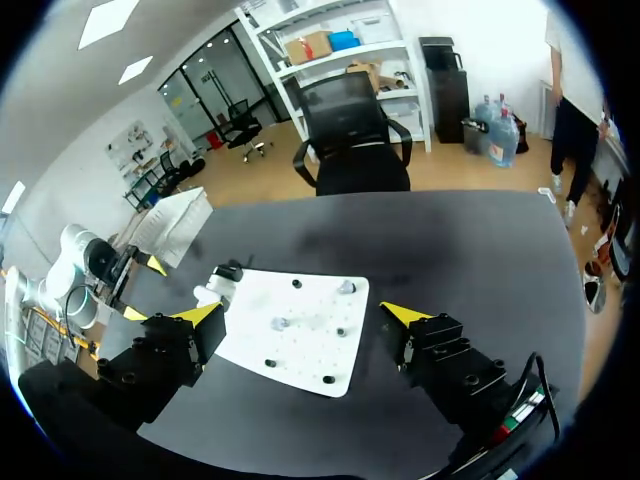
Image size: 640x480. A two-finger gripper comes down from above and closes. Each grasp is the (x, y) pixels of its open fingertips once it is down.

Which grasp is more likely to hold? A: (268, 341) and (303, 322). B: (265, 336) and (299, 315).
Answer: B

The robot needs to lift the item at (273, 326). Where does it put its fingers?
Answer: [[277, 316], [287, 336]]

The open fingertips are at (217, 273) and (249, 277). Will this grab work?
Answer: Yes

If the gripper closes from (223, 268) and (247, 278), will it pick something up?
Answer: Yes

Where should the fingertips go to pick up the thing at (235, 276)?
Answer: [[227, 286], [237, 265]]

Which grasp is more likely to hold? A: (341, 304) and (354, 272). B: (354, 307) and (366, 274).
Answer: A

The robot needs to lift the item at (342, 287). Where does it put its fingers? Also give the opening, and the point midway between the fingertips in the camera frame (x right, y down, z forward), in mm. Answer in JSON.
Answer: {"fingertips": [[342, 299], [351, 276]], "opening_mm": 35, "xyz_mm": [51, 72, 270]}

